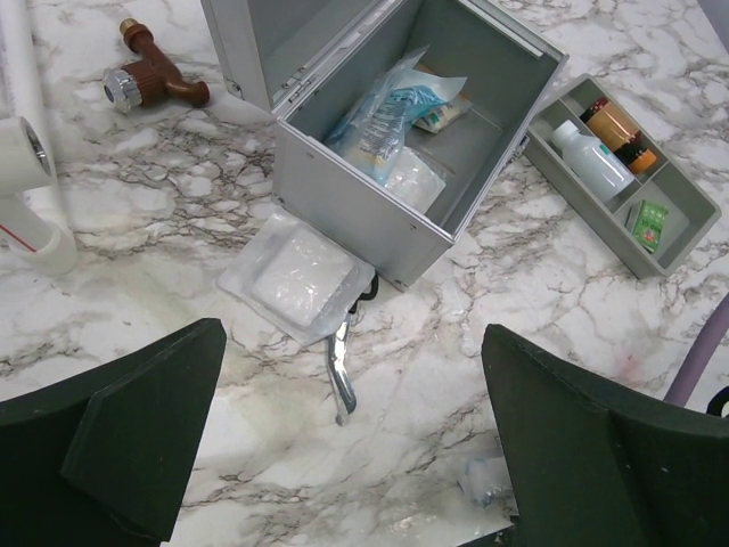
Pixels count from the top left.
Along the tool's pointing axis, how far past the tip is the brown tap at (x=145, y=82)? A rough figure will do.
~318 mm
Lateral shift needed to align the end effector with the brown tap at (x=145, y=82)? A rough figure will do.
left by 198 mm
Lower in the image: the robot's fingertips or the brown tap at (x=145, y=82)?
the robot's fingertips
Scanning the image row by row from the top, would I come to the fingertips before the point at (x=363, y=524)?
yes
